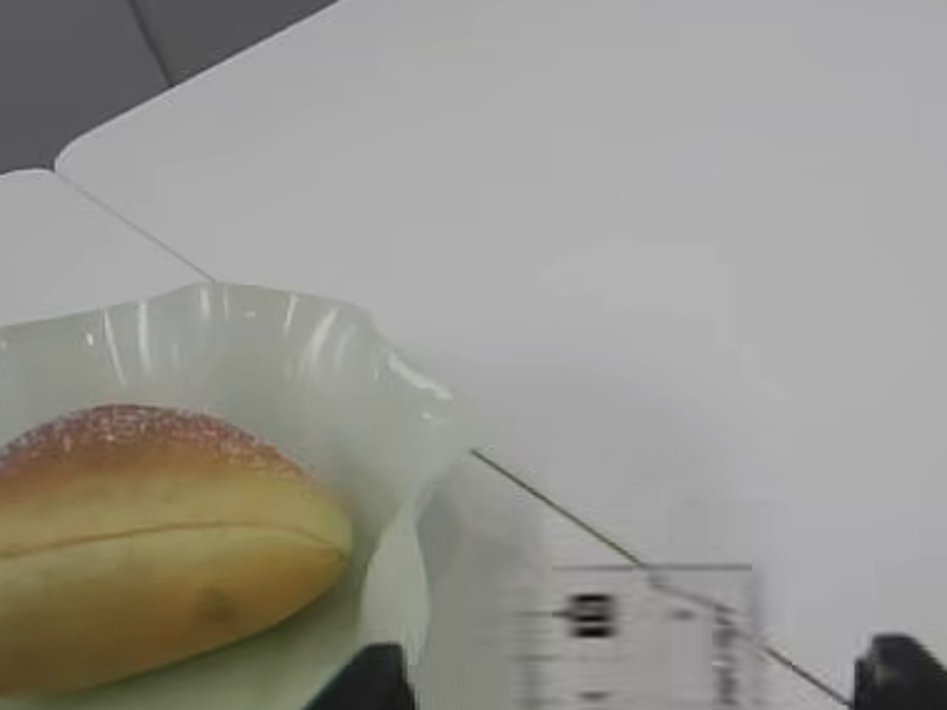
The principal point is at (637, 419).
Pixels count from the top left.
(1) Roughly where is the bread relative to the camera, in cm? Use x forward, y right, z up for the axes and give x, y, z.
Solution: (29.9, -12.7, -3.1)
